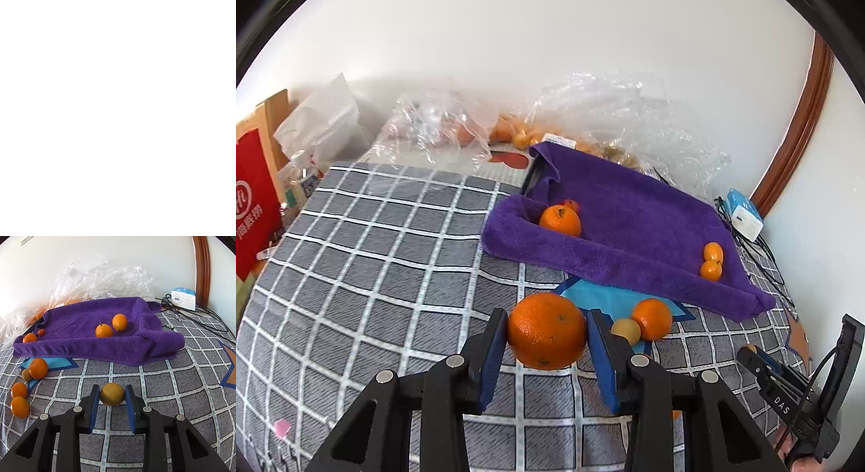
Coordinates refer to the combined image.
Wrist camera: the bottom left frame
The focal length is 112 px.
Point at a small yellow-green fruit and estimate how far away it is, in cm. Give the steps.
Location: (112, 394)
Edge pixels: (112, 382), (112, 406)
Size in the image = 406 − 382 = 24 px
Actual size ≈ 2.5 cm
Depth = focal length × actual size ÷ size in the image = 112 × 2.5 ÷ 24 = 11.7 cm
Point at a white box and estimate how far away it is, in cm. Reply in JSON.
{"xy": [183, 298], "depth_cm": 27.3}
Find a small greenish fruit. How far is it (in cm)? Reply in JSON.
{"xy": [26, 374], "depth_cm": 16.1}
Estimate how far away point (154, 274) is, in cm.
30.4
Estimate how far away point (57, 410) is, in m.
0.126
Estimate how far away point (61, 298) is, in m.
0.388
